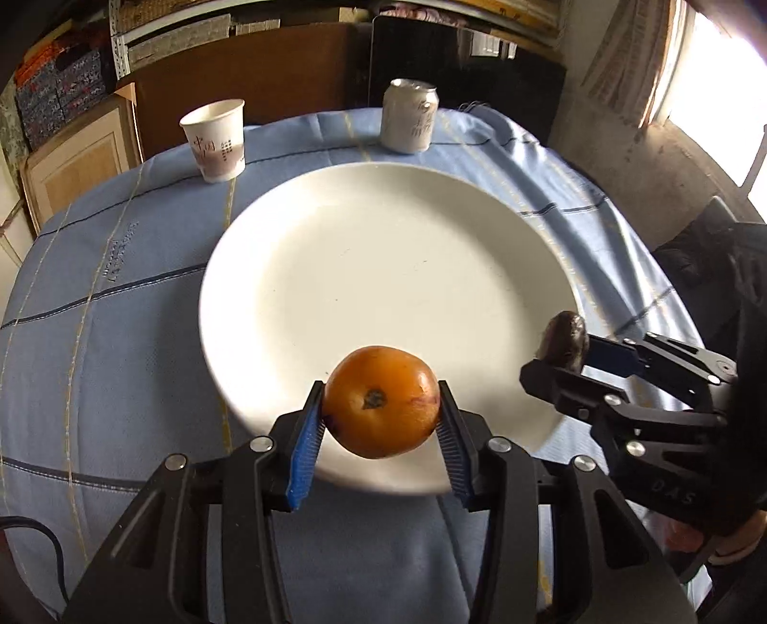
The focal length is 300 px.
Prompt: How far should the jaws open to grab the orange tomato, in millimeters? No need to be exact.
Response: 41 mm

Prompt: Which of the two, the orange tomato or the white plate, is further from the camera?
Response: The white plate

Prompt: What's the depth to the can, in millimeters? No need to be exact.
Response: 268 mm

